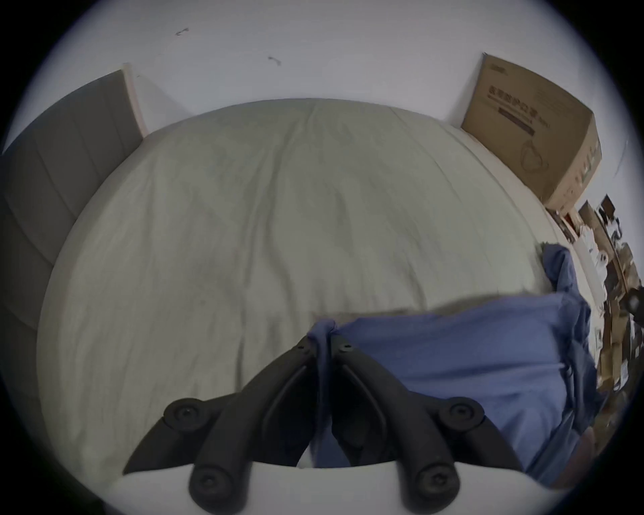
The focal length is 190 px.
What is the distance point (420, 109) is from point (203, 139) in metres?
0.88

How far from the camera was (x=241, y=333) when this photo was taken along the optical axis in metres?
0.12

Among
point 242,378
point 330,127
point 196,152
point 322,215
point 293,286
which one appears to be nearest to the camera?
point 242,378

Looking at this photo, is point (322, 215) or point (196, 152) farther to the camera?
point (196, 152)

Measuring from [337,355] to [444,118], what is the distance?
110.3 cm

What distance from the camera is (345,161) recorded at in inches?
9.65

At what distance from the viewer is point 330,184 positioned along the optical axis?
0.692 ft

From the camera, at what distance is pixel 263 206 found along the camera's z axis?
18.4 cm

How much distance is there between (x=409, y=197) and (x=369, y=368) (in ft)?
0.68

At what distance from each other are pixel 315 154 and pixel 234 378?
10.92 inches

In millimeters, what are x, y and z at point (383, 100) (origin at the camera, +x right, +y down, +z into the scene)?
(258, -662, 590)

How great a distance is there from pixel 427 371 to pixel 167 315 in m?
0.21

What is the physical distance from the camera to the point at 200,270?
0.14 meters

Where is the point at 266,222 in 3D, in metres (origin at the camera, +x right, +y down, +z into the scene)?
(-0.052, -0.033, 0.172)

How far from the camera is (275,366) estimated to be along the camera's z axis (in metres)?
0.07

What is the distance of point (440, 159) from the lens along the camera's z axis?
30.6 centimetres

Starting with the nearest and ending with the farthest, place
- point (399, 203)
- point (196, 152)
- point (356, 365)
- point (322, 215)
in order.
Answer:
point (356, 365) → point (322, 215) → point (399, 203) → point (196, 152)

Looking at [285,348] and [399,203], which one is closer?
[285,348]

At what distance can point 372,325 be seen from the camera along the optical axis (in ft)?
0.43

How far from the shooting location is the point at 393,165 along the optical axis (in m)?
0.26

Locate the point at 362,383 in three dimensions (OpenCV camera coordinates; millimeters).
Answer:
(16, 49, 64)

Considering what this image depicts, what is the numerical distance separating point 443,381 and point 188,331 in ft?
0.66

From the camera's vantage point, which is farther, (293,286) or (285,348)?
(293,286)
